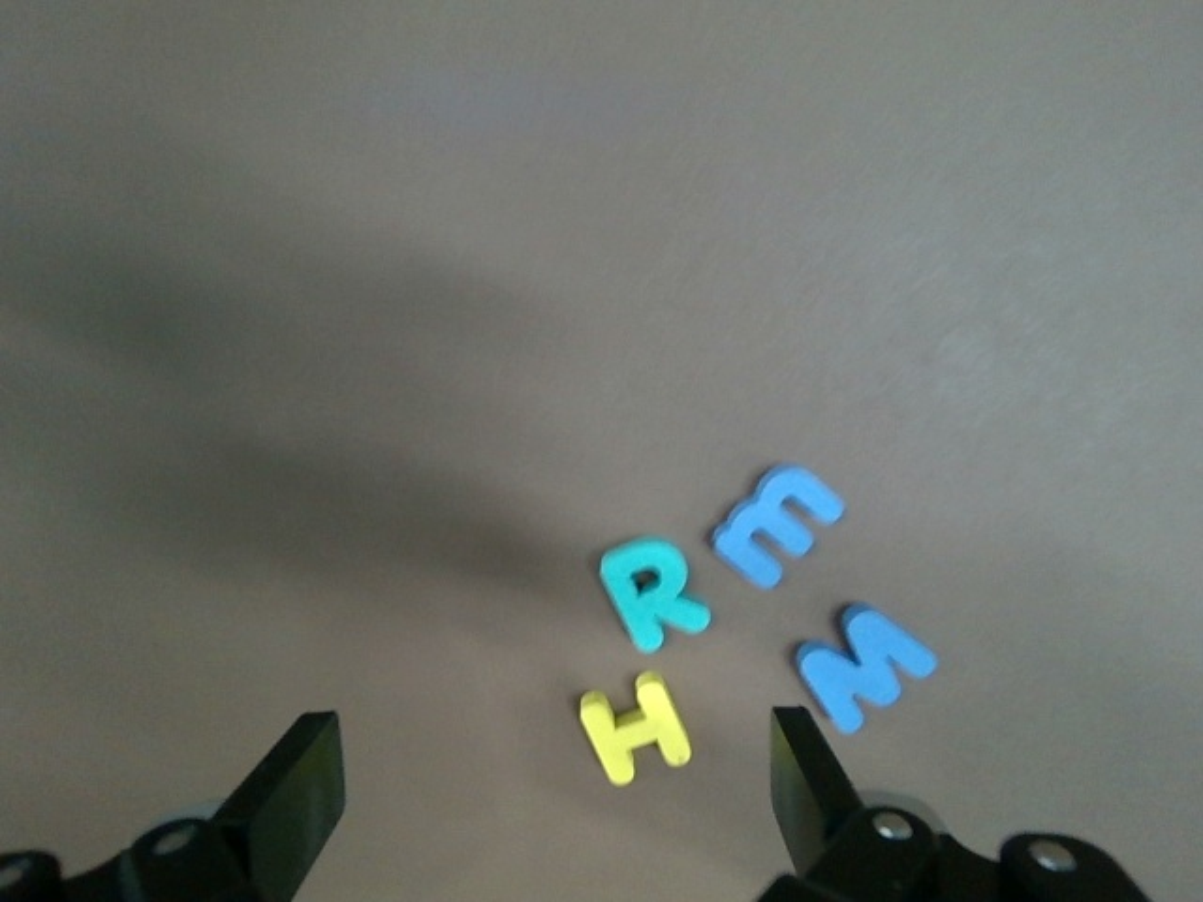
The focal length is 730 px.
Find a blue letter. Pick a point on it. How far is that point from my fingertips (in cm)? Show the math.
Where the fingertips would meet: pixel (557, 718), depth ≈ 16.4 cm
Blue letter: pixel (837, 677), depth ≈ 23.7 cm
Forward = object depth - fingertip depth = 23.7 - 16.4 = 7.3 cm
Right of the fingertips ≈ 8.7 cm
Down from the fingertips ≈ 1.4 cm
Straight-line distance = √(forward² + right² + down²) = √(7.3² + 8.7² + 1.4²) = 11.4 cm
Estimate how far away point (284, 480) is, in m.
0.238
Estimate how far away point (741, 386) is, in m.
0.225
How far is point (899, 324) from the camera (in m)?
0.218
